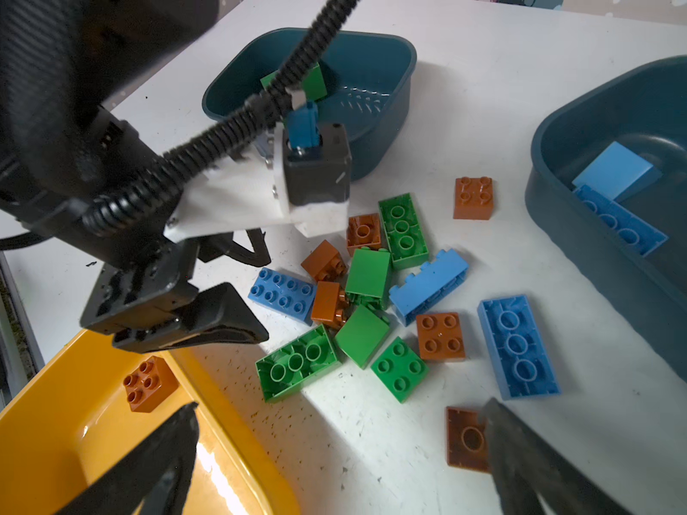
Need depth of point column 672, row 173 from the camera.
9.6 inches
How much distance separates the camera from point column 609, row 136?
10.3 inches
Less than 20 inches from the camera: is that where the upturned brown square brick seen at column 464, row 439 is? Write 1 for yes and 0 for no.
1
I'm checking: point column 239, row 467 further than 14 inches from the camera? Write 1 for yes and 0 for no.
0
